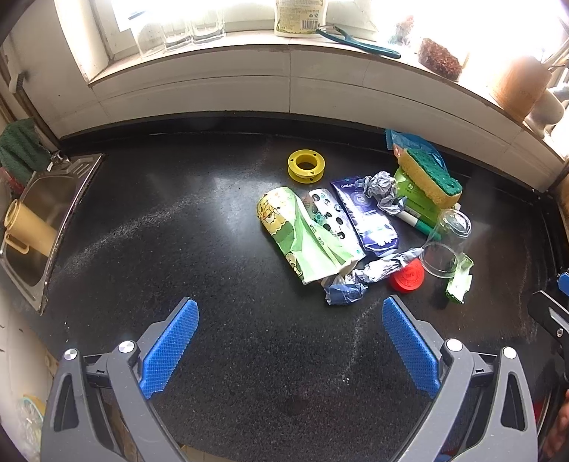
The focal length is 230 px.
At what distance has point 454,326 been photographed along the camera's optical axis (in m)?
0.234

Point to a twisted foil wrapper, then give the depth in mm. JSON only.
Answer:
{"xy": [364, 277], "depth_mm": 245}

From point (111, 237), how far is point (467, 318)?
22.42 inches

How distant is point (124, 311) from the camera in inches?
9.84

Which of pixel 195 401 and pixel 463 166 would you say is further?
pixel 463 166

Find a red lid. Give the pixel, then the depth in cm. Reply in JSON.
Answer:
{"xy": [407, 275], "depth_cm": 25.5}

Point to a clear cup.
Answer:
[445,242]

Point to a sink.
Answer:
(43, 223)

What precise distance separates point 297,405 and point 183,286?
0.202 metres

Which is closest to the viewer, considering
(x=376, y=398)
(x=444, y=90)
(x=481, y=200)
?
(x=376, y=398)

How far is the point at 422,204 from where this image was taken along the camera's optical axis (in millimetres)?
281

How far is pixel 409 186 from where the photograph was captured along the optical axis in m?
0.285

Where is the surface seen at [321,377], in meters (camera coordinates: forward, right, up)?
(0.220, 0.042, -0.167)

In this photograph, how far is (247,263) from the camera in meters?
0.283

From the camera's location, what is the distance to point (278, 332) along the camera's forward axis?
24.6 centimetres

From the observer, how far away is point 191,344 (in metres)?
0.236

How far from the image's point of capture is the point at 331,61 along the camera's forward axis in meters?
0.257

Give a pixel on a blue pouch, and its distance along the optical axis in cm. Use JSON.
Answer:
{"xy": [364, 216], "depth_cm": 29.3}

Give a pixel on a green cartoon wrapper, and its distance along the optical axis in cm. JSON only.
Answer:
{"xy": [301, 234], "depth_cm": 25.3}

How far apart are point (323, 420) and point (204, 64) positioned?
0.523 metres

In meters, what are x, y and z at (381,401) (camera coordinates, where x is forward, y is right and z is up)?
(0.201, 0.116, -0.205)

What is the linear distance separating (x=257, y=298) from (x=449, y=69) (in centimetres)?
42.6

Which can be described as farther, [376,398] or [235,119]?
[235,119]
